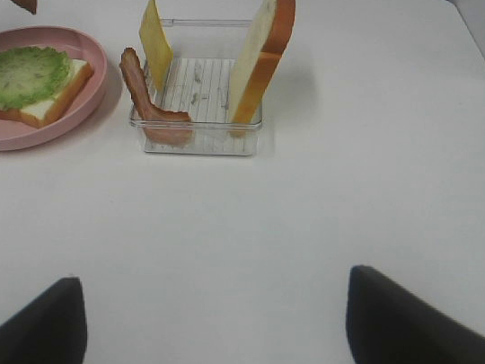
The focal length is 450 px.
> How far are you from the bacon strip at (176, 137)? Measure from the fingertips. I need it in mm. No need to be exact.
346
